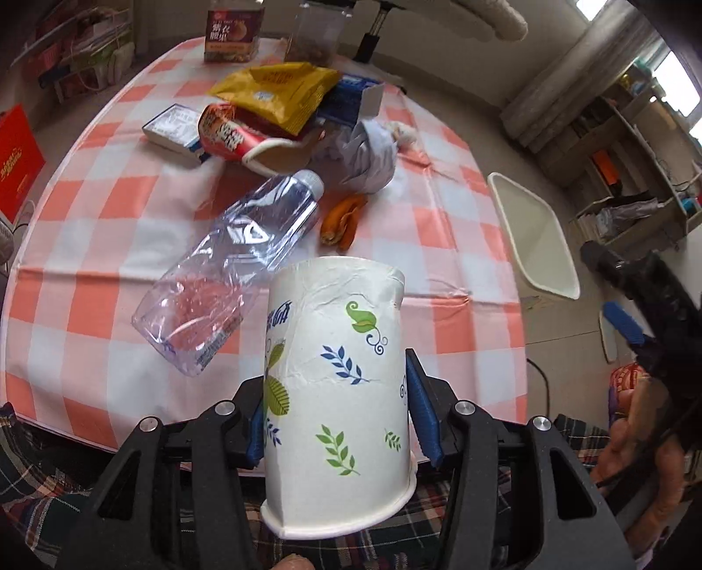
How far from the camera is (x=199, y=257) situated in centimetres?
15.7

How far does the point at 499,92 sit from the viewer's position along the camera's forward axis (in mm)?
1075

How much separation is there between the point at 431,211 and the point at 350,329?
10.20 inches

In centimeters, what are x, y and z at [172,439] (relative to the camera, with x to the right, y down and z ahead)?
(-5.3, 4.6, 6.1)

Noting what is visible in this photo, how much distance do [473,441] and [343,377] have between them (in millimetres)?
43

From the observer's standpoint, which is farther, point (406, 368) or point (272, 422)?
point (406, 368)

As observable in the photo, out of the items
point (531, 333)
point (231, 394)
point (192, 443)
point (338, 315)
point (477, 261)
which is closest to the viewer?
point (192, 443)

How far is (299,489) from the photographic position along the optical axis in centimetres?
6.1

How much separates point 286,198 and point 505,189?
0.441 meters

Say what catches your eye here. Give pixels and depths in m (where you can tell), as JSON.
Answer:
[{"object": "orange peel", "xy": [342, 219], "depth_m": 0.237}, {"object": "red wrapper", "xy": [228, 136], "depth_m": 0.175}, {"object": "white paper cup", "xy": [338, 394], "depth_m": 0.076}, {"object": "yellow snack bag", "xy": [276, 92], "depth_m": 0.209}, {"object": "clear plastic bottle", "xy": [228, 263]}, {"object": "checked tablecloth", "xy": [438, 245], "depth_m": 0.283}]

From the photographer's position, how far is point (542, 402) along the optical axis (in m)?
0.601

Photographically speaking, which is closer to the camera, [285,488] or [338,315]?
[285,488]

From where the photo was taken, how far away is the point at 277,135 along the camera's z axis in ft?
0.673

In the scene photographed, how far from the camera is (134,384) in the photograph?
0.483ft

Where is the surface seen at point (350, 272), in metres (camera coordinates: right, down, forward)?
(0.002, -0.006, 0.099)

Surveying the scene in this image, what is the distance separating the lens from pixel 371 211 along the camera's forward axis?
10.65 inches

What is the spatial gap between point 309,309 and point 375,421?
0.043 m

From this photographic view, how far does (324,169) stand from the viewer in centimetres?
26.9
